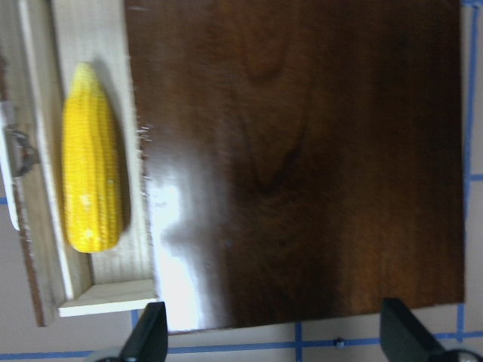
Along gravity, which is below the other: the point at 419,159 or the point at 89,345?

The point at 89,345.

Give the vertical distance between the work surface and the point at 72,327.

Around 0.0 cm.

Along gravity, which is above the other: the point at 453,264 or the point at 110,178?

The point at 453,264.

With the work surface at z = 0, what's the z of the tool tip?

Around 34.0 cm.

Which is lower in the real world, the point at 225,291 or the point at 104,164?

The point at 104,164.

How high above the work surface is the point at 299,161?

Around 21.4 cm.

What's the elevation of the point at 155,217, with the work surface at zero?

Around 21.8 cm.

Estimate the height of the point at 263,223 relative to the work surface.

Around 21.6 cm.

